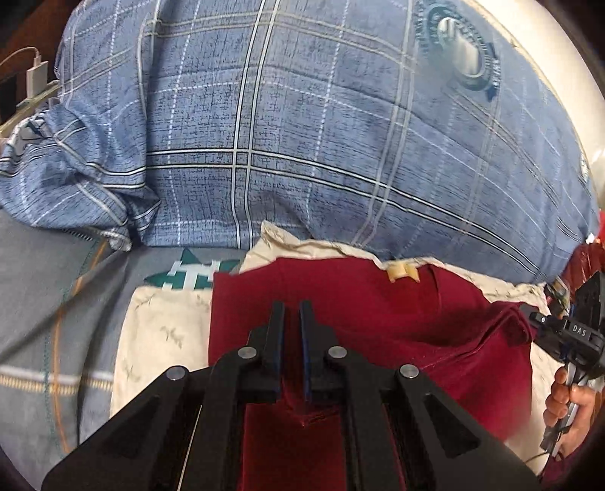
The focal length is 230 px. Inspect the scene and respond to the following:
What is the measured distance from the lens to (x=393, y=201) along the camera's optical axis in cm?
23.4

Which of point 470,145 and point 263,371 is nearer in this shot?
point 263,371

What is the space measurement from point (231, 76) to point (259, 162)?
0.09m

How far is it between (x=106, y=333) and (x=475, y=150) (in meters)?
0.47

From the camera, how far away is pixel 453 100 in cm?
18.1

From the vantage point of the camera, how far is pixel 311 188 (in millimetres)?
223

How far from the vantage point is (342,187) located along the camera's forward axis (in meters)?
0.22

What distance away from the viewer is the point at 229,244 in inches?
10.35

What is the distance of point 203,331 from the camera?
179 millimetres

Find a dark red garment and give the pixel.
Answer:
(378, 314)

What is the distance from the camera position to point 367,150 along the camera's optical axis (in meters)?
0.21

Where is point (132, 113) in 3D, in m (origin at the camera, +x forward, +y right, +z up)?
(0.155, -0.152, 0.127)

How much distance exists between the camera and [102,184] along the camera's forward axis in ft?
0.55

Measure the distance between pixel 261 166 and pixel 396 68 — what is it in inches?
6.94

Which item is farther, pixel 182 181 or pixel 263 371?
pixel 182 181

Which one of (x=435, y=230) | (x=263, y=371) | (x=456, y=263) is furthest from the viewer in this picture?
(x=456, y=263)

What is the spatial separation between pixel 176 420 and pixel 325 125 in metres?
0.23

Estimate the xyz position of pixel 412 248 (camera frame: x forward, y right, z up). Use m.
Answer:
(0.274, 0.157, -0.002)
